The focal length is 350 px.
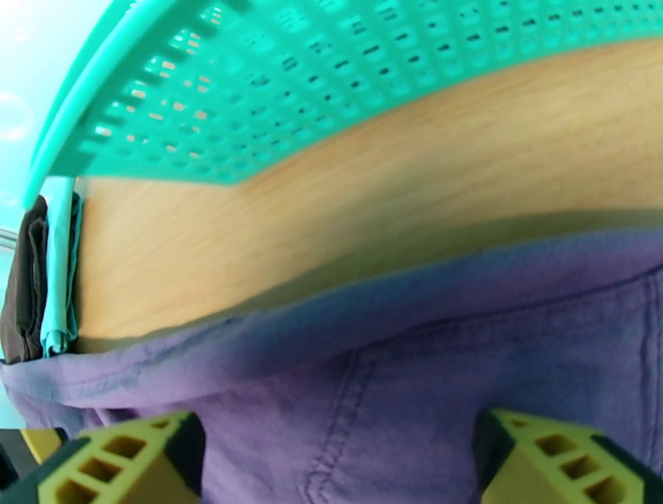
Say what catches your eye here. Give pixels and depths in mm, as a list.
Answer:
- trousers (431,364): 106 mm

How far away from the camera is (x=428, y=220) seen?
0.12m

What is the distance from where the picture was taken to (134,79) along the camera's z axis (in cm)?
6.6

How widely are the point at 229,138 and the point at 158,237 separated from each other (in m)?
0.12

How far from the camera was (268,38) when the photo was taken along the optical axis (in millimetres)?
72

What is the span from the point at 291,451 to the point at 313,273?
2.85 inches

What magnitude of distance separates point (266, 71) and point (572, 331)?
118mm

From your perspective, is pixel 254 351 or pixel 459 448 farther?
pixel 254 351

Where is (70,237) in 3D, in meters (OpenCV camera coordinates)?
(-0.301, -0.026, 0.295)

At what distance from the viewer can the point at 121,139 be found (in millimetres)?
89

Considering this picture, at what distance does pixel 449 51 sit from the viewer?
0.309 ft

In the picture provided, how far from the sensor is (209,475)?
137 mm

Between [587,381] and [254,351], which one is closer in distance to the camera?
[587,381]

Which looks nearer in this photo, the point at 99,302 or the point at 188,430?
the point at 188,430

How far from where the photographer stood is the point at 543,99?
104 millimetres

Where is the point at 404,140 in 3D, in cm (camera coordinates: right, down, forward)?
(2.5, -4.7, 13.0)

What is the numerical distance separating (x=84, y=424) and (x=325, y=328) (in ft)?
0.98

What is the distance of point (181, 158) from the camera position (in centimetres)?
12.0
